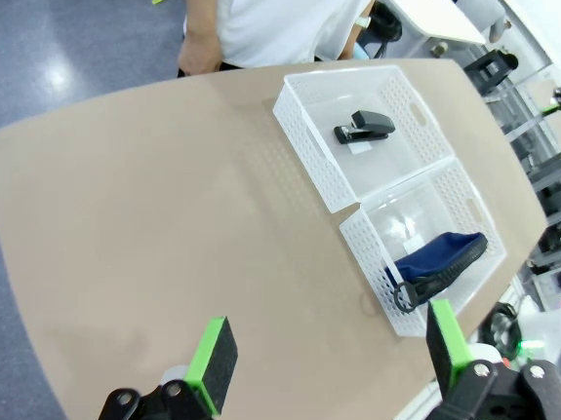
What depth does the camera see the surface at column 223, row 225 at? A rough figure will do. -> Around 45 centimetres
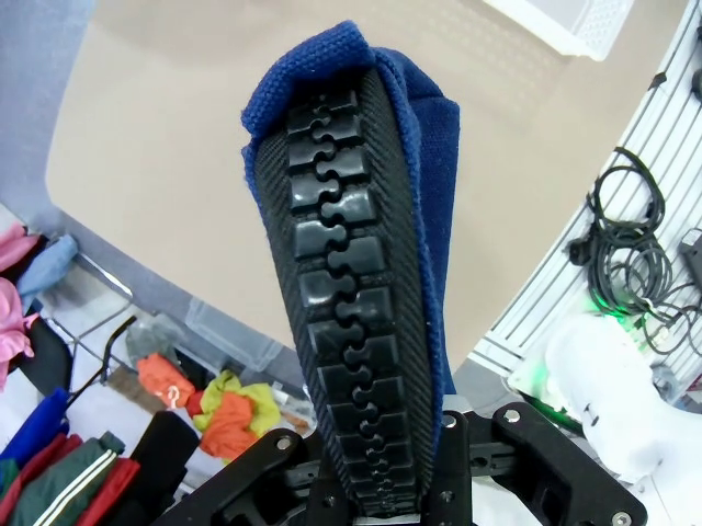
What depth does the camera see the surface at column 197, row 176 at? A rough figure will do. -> Around 40 centimetres
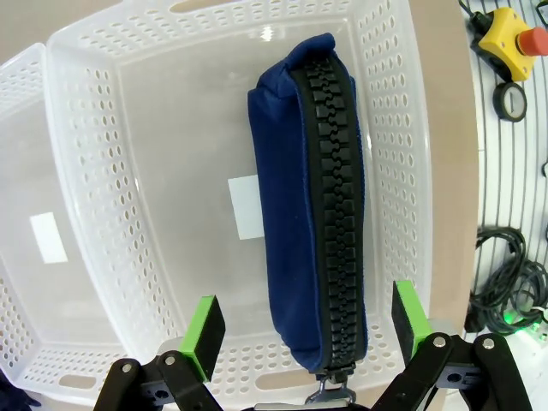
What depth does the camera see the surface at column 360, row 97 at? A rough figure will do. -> Around 22 centimetres
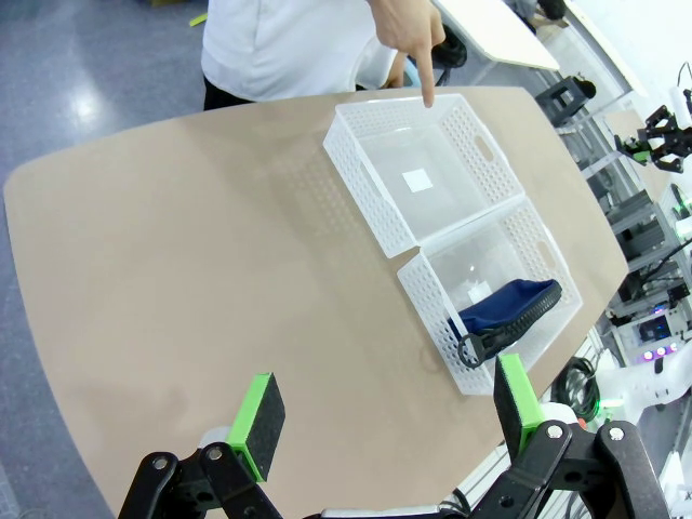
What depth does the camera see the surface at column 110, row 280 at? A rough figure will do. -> Around 36 centimetres
